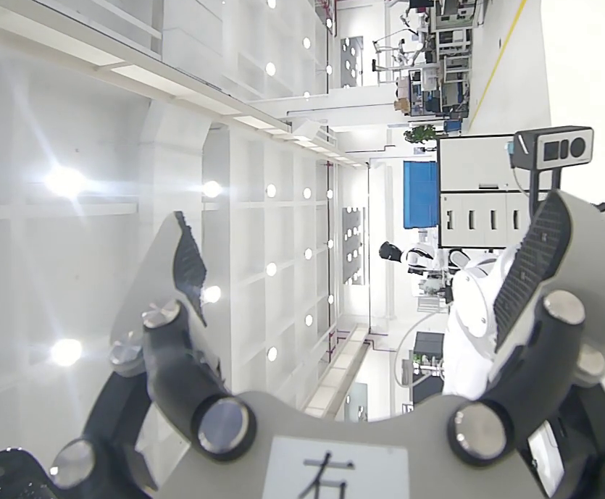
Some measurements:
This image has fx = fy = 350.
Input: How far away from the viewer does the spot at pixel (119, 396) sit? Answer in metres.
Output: 0.084 metres
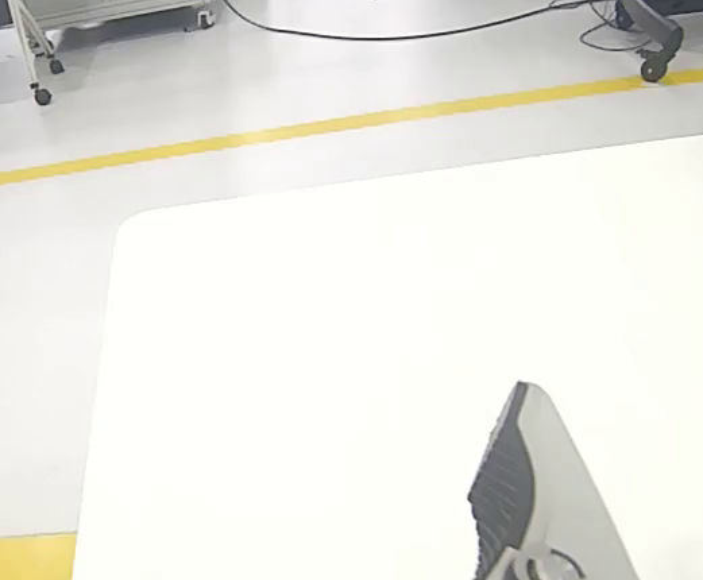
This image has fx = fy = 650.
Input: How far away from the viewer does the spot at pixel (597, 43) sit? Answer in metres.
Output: 2.576 metres
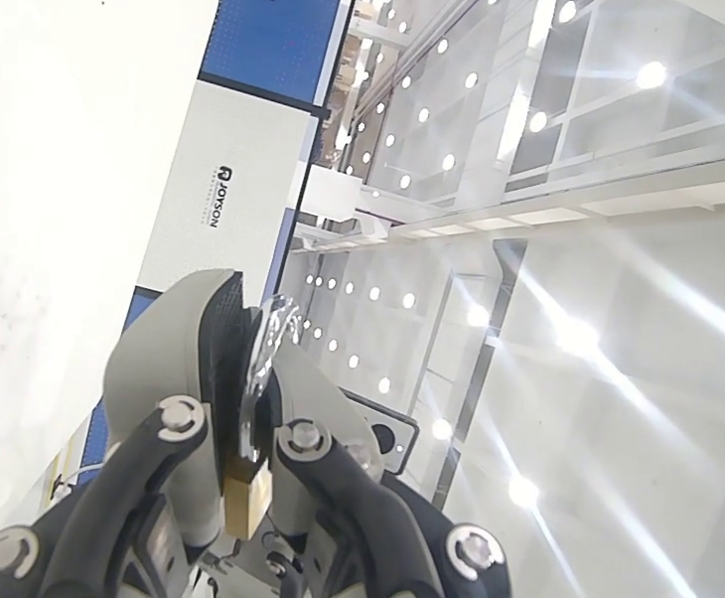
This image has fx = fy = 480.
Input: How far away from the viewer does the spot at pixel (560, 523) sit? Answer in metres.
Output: 4.923 metres
